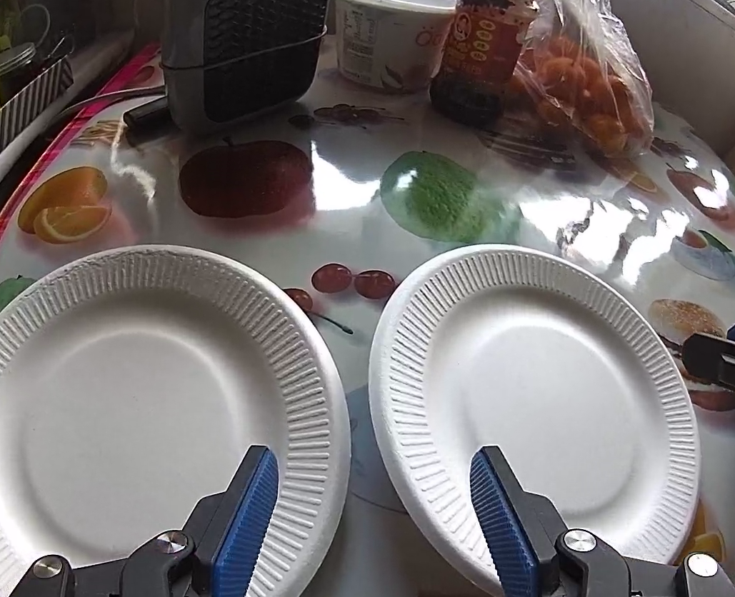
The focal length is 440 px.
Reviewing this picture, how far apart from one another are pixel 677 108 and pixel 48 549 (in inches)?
33.50

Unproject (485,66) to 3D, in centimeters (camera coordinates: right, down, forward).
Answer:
(8.9, -18.0, 29.7)

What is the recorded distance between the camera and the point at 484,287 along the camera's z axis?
7.96 inches

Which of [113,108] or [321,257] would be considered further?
[113,108]

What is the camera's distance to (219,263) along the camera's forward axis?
0.608 ft

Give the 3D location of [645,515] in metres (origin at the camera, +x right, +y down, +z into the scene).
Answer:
(0.122, 0.091, 0.146)

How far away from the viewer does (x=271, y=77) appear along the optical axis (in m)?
0.263

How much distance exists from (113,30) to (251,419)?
0.603 meters

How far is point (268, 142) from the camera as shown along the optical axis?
0.912 ft

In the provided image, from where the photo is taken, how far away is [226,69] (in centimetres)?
23.3

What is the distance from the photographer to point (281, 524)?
0.130 meters

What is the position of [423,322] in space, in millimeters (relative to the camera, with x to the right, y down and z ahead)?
(23, 10, 177)

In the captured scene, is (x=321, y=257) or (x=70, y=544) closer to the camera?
(x=70, y=544)

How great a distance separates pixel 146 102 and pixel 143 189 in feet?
0.402

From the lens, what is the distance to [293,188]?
0.249 metres

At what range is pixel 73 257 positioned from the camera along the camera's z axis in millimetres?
199

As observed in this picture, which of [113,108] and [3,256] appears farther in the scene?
[113,108]

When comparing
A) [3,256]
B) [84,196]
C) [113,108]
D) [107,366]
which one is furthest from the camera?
[113,108]

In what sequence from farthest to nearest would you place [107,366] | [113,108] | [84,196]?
[113,108] > [84,196] > [107,366]

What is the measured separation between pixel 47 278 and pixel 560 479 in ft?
0.805

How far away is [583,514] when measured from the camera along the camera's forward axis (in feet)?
0.494

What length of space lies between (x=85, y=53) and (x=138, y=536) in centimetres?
55.2

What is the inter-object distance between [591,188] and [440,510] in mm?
282
